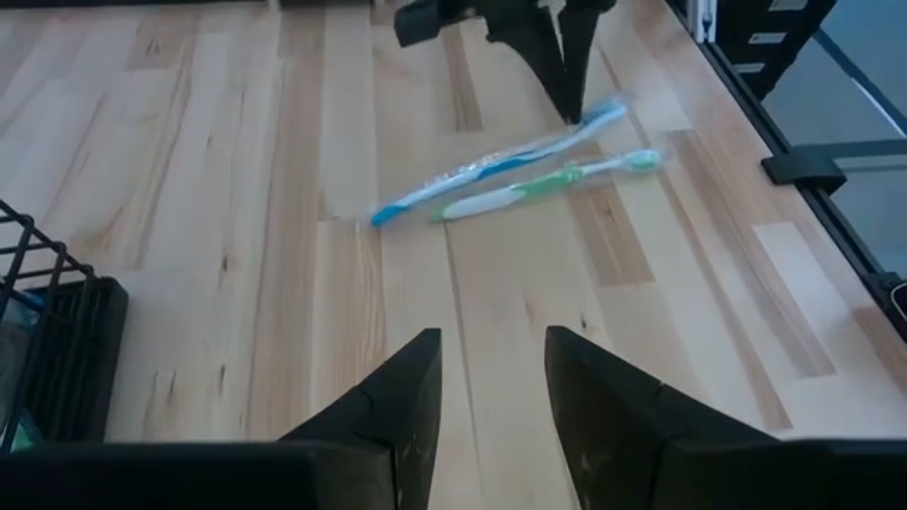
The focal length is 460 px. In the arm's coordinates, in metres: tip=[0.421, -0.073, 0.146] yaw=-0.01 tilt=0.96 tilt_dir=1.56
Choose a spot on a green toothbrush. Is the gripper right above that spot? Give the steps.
Green toothbrush: pixel (638, 162)
Spot straight below the gripper: (474, 469)
Error right in the picture: about 0.133 m
Error up in the picture: about 0.222 m
Picture right, in the arm's axes = (cos(yaw), sin(yaw)) = (cos(-0.01), sin(-0.01)) = (1.000, -0.010)
Picture up, in the arm's axes = (-sin(yaw), cos(yaw)) = (0.010, 1.000)
Move = error right * picture right + error up * picture up = 0.133 * (1.000, -0.010) + 0.222 * (0.010, 1.000) = (0.135, 0.221) m
Goal = tip + move = (0.421, -0.073) + (0.135, 0.221) = (0.556, 0.148) m
Length of the move = sqrt(0.135^2 + 0.221^2) = 0.259 m
Lined up (within 0.02 m)? 0.259 >= 0.02, so no
